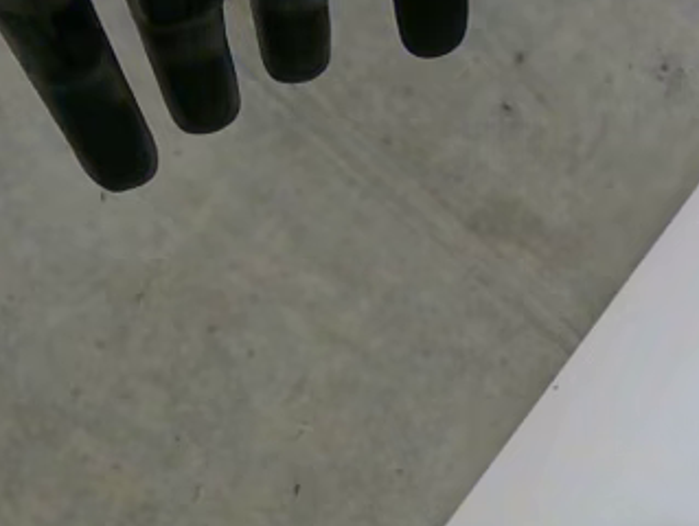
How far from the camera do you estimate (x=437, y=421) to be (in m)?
0.60

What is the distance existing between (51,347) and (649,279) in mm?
403

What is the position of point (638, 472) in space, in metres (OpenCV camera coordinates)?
(0.139, 0.101, 0.395)

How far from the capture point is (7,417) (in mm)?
563

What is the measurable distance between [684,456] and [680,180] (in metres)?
0.34

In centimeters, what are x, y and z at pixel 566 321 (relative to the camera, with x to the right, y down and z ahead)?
(16.1, 4.3, 62.7)

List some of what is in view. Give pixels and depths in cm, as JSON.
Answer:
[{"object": "floor", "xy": [82, 340], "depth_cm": 57.6}]

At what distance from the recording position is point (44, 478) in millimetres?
562

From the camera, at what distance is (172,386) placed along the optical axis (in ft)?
1.90

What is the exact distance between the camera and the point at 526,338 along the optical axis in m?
0.62

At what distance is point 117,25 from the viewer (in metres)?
0.60

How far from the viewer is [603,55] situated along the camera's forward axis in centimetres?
65.7

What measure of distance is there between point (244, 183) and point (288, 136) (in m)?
0.04

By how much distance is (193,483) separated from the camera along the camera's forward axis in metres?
0.57

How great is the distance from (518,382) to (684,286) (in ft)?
0.49
